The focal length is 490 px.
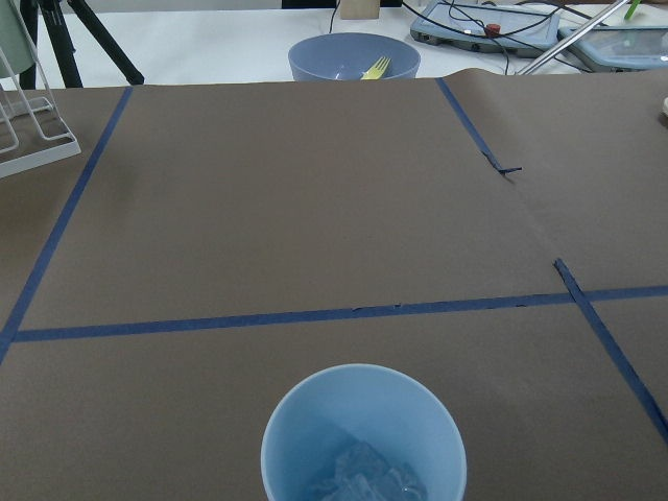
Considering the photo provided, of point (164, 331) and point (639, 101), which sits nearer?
point (164, 331)

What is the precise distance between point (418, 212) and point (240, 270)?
0.164m

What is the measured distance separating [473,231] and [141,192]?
298 mm

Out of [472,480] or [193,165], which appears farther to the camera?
[193,165]

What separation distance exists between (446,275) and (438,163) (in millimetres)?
160

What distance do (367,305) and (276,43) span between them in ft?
2.730

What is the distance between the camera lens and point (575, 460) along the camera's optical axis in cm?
26.7

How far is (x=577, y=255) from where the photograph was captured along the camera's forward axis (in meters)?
0.391

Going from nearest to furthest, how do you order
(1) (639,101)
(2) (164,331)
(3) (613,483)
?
(3) (613,483), (2) (164,331), (1) (639,101)

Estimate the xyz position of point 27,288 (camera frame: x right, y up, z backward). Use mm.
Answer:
(-225, -26, -355)

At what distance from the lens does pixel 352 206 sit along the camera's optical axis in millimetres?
434

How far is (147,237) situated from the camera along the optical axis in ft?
1.310

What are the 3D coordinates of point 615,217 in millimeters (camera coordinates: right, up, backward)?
(248, 31, -427)

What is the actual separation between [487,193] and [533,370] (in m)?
0.192

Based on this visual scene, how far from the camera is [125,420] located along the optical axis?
0.924 ft

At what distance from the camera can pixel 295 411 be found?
0.203m

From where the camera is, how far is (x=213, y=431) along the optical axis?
27.7 cm

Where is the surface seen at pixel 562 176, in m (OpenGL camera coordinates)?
(0.222, 0.075, -0.473)

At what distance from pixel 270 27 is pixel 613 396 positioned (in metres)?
1.034

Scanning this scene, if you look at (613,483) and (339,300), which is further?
(339,300)

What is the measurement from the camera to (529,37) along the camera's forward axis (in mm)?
974

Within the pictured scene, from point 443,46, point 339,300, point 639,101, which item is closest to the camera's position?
point 339,300

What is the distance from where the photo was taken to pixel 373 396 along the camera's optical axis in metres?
0.219
